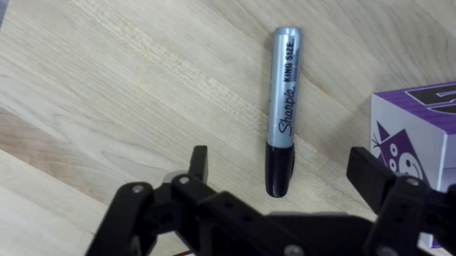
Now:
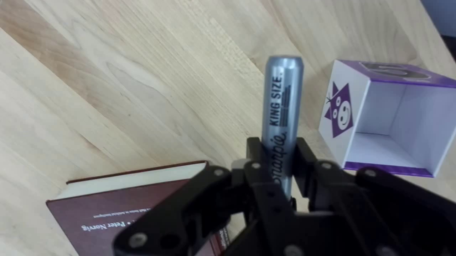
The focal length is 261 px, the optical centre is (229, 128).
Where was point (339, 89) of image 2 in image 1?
[390, 133]
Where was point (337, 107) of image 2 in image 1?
[394, 157]
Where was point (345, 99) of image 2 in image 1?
[406, 151]
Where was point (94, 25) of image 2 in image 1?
[79, 114]
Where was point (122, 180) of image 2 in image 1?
out of view
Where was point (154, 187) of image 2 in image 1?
out of view
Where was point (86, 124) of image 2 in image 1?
[94, 220]
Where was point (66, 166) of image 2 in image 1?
out of view
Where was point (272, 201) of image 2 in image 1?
on the gripper
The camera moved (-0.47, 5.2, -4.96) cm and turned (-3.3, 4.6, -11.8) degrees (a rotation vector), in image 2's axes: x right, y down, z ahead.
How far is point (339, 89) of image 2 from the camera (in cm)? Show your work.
Same point in image 1: (390, 133)
Lens distortion: small
Without the rotation = (390, 133) rotated by (3.3, -4.6, 11.8) degrees = (359, 147)
Disparity in y = 147 - 89 = 58 px
Pixels from centre = 147 - 128 = 19 px
Depth = (focal length * move down - pixels from centre * move ahead) / disparity = (261 * 5.2 - 19 * (-4.96)) / 58 = (1357.2 - (-94.24)) / 58 = 1451.44 / 58 = 25.0 cm
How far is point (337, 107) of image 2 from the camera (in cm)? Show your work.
Same point in image 1: (394, 157)
Lens distortion: small
Without the rotation = (394, 157) rotated by (3.3, -4.6, 11.8) degrees = (358, 170)
Disparity in y = 170 - 107 = 63 px
Pixels from centre = 170 - 128 = 42 px
Depth = (focal length * move down - pixels from centre * move ahead) / disparity = (261 * 5.2 - 42 * (-4.96)) / 63 = (1357.2 - (-208.32)) / 63 = 1565.52 / 63 = 24.8 cm
